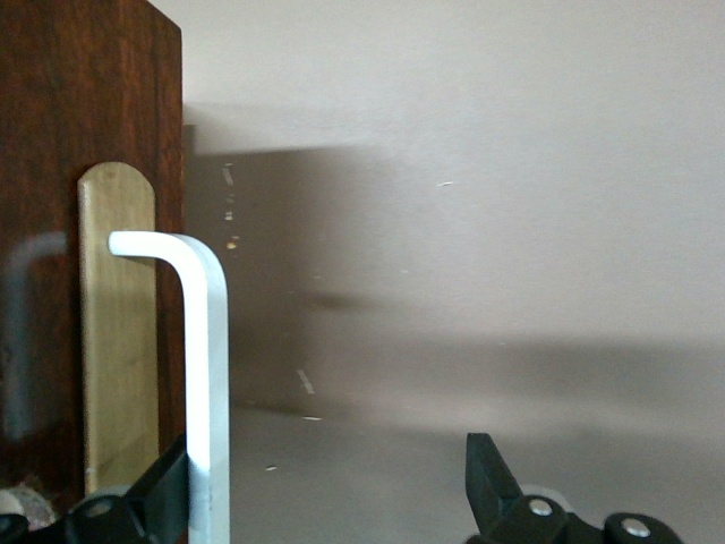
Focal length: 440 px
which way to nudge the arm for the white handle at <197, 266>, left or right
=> left
